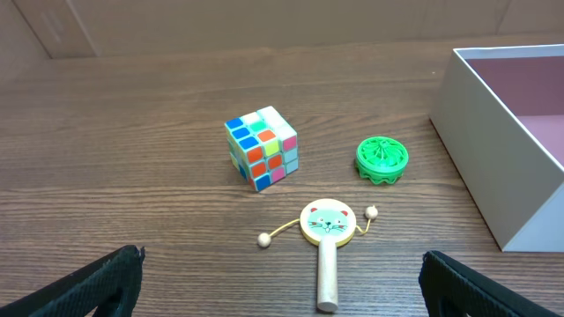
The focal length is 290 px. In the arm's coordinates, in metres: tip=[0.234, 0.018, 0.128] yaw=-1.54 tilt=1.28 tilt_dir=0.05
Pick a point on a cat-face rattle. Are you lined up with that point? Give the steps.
Cat-face rattle: pixel (328, 219)
Going straight down, the gripper lands: below the picture
Error right in the picture ≈ 0.034 m
Error up in the picture ≈ 0.106 m
Picture right, in the arm's axes = (cos(yaw), sin(yaw)) = (cos(-1.54), sin(-1.54)) = (0.031, -1.000)
Picture up, in the arm's axes = (-sin(yaw), cos(yaw)) = (1.000, 0.031)
Move = error right × picture right + error up × picture up = 0.034 × (0.031, -1.000) + 0.106 × (1.000, 0.031) = (0.107, -0.031) m
Goal = tip + move = (0.234, 0.018) + (0.107, -0.031) = (0.341, -0.013) m
Length of the move = √(0.107² + (-0.031)²) = 0.111 m
Lined up (within 0.02 m)? 0.111 ≥ 0.02, so no
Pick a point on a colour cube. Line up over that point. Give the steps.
Colour cube: pixel (261, 135)
Going straight down, the gripper lands: below the picture
Error right in the picture ≈ -0.026 m
Error up in the picture ≈ 0.172 m
Picture right, in the arm's axes = (cos(yaw), sin(yaw)) = (cos(-1.54), sin(-1.54)) = (0.031, -1.000)
Picture up, in the arm's axes = (-sin(yaw), cos(yaw)) = (1.000, 0.031)
Move = error right × picture right + error up × picture up = -0.026 × (0.031, -1.000) + 0.172 × (1.000, 0.031) = (0.171, 0.031) m
Goal = tip + move = (0.234, 0.018) + (0.171, 0.031) = (0.405, 0.049) m
Length of the move = √(0.171² + 0.031²) = 0.174 m
Lined up before the move (within 0.02 m)? 0.174 ≥ 0.02, so no
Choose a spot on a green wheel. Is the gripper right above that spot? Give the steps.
Green wheel: pixel (382, 157)
Going straight down, the gripper lands: below the picture
Error right in the picture ≈ 0.096 m
Error up in the picture ≈ 0.171 m
Picture right, in the arm's axes = (cos(yaw), sin(yaw)) = (cos(-1.54), sin(-1.54)) = (0.031, -1.000)
Picture up, in the arm's axes = (-sin(yaw), cos(yaw)) = (1.000, 0.031)
Move = error right × picture right + error up × picture up = 0.096 × (0.031, -1.000) + 0.171 × (1.000, 0.031) = (0.174, -0.091) m
Goal = tip + move = (0.234, 0.018) + (0.174, -0.091) = (0.408, -0.073) m
Length of the move = √(0.174² + (-0.091)²) = 0.196 m
Lined up (within 0.02 m)? 0.196 ≥ 0.02, so no
